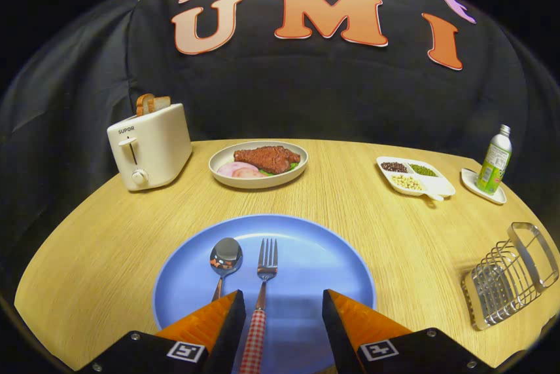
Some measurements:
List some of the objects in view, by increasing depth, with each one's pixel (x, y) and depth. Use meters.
metal spoon: [226, 257], 0.225 m
white toaster: [150, 150], 0.336 m
white divided plate: [440, 185], 0.348 m
bread slice: [158, 103], 0.357 m
fried chicken: [273, 160], 0.427 m
white divided plate: [225, 155], 0.476 m

